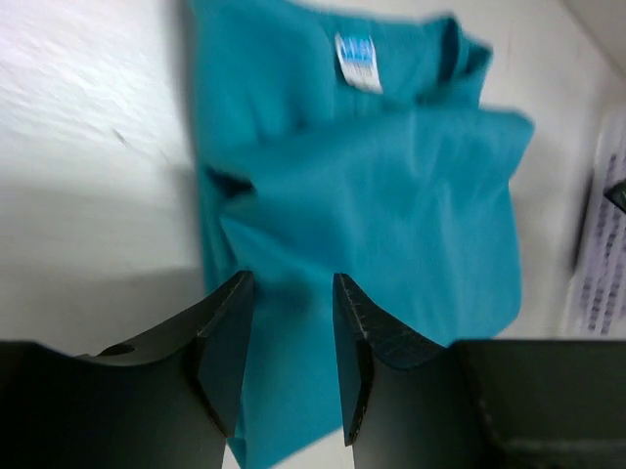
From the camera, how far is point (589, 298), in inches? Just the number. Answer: 17.3
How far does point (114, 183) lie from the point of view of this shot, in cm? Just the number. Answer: 14.8
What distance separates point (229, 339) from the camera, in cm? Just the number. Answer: 10.9
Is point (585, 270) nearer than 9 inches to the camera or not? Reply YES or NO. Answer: NO
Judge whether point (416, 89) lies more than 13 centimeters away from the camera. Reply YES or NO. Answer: YES
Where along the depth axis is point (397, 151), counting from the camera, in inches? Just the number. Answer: 7.1
